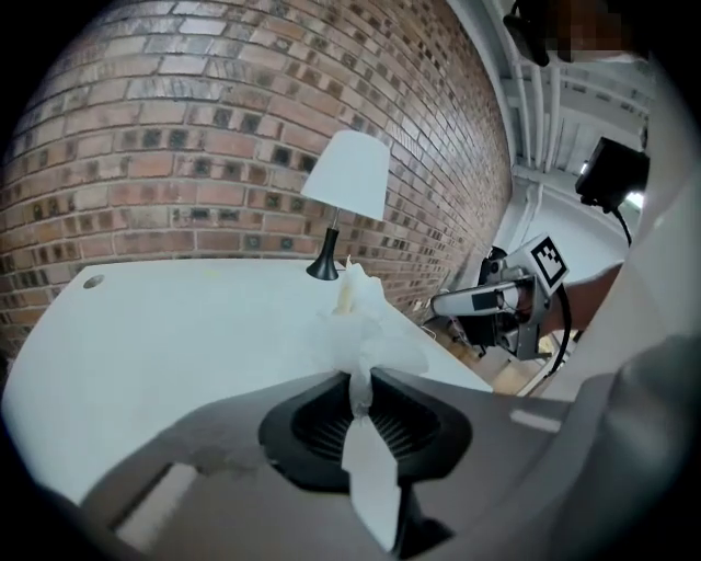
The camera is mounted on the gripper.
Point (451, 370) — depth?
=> about 27.7cm
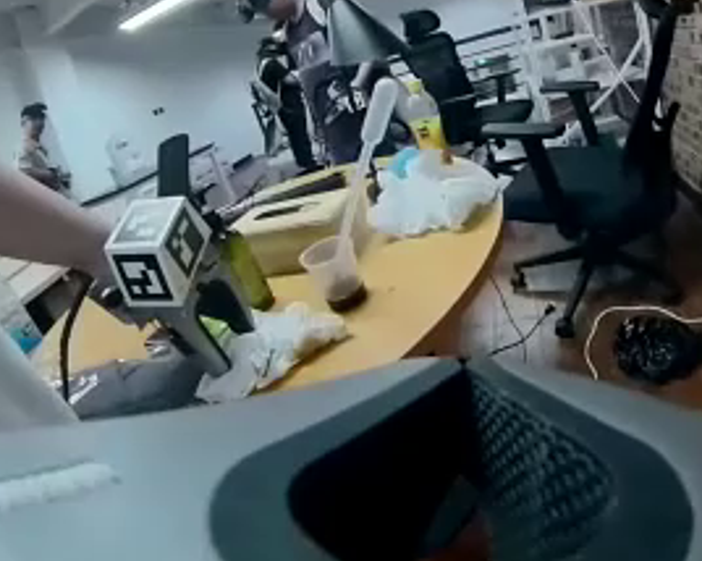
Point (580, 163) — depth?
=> about 113.3cm
